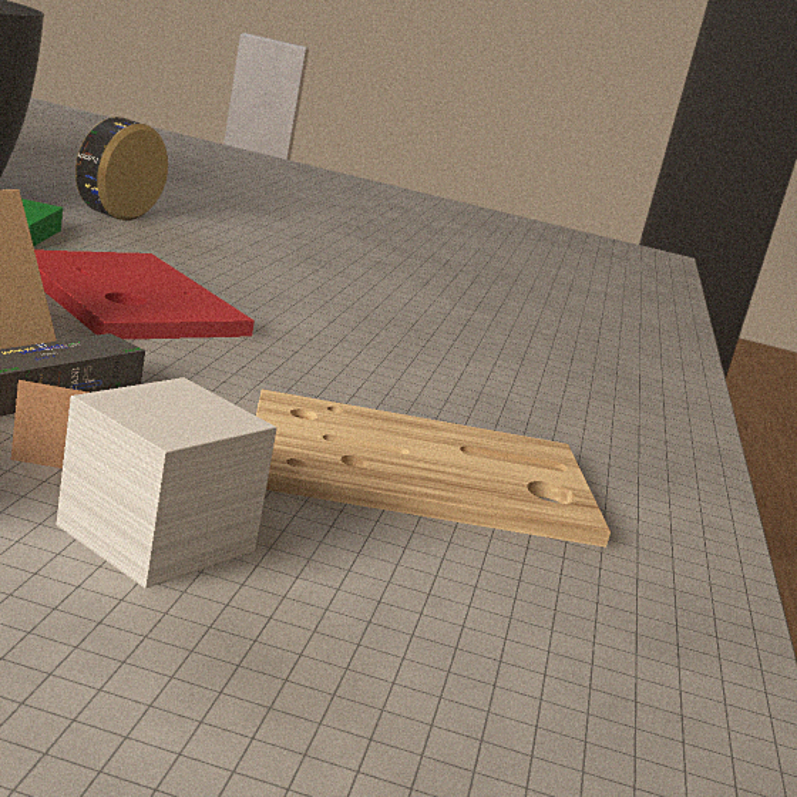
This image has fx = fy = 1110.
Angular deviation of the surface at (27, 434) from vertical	0°
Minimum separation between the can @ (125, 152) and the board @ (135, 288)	13 centimetres
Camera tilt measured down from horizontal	19°
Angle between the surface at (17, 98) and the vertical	8°
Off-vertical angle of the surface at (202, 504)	0°
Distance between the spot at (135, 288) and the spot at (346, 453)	26 centimetres
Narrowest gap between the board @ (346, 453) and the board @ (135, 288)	11 centimetres
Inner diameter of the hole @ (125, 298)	3 centimetres
